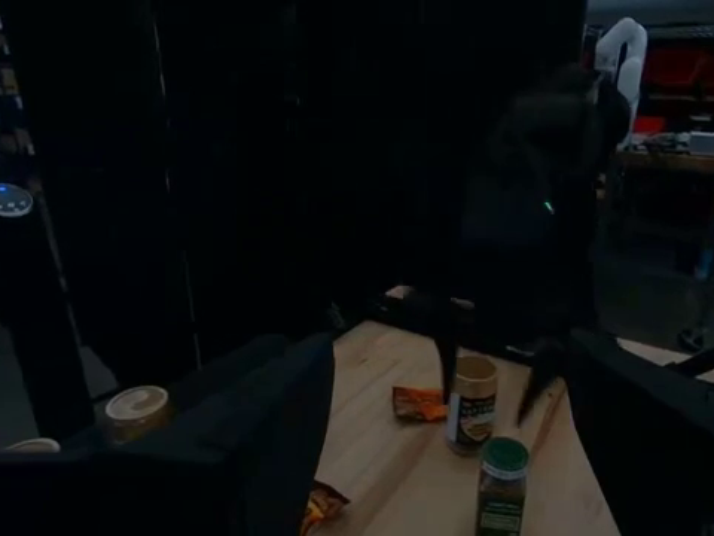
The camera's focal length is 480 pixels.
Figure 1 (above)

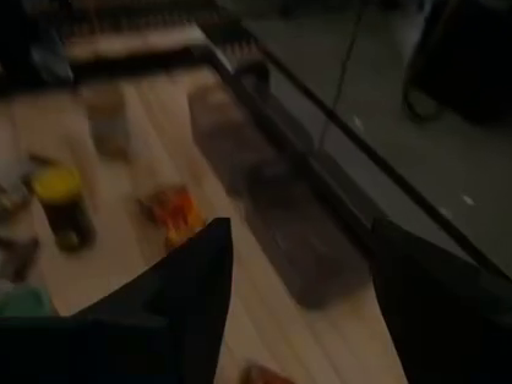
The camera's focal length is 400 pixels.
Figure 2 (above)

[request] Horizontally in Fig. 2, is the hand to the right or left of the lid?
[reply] right
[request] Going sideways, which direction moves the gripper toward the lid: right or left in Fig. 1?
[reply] right
